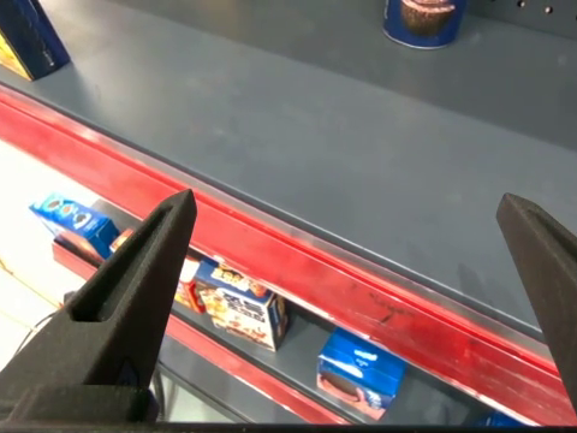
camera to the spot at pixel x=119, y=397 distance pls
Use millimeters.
64
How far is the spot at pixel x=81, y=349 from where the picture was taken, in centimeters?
7.2
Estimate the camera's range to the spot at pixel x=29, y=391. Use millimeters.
64
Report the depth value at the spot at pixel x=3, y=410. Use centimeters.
6.5
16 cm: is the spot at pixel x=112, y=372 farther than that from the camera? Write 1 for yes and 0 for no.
0
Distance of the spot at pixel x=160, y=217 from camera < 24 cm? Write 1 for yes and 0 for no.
1
